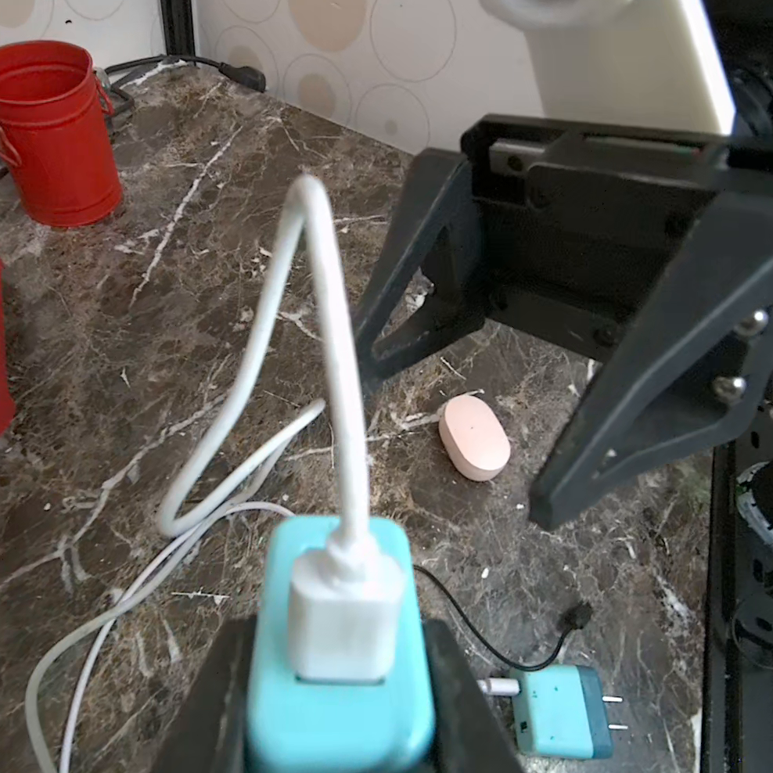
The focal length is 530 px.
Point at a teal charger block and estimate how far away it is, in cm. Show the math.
Position in the image: (560, 699)
Edge pixels: (514, 717), (605, 709)
Apparent size = √((605 - 514)² + (717 - 709)²) = 91 px
Real size ≈ 5.0 cm
Distance from the camera = focal length · real size / apparent size = 530 · 5.0 / 91 = 29.1 cm
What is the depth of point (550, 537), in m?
0.37
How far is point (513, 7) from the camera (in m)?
0.13
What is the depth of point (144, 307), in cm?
44.9
